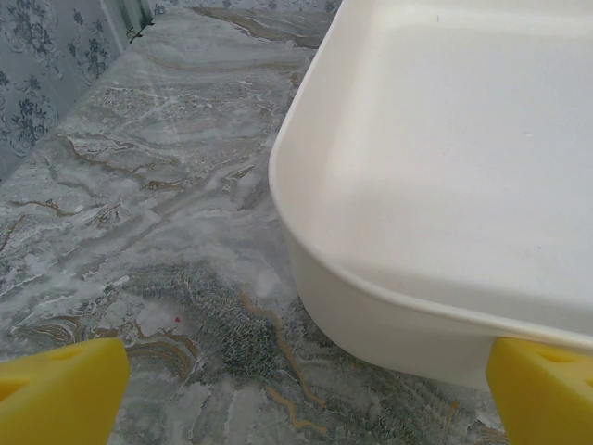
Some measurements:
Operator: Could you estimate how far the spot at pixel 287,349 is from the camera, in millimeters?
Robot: 157 millimeters.
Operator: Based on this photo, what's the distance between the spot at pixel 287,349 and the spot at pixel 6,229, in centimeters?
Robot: 17.5 centimeters.
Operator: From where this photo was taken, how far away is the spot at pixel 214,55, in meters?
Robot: 0.323 meters.
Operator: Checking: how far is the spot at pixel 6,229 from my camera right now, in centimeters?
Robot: 20.3 centimeters.
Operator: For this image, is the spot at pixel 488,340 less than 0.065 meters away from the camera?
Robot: Nope.
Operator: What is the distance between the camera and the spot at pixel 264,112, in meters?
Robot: 0.265 meters.
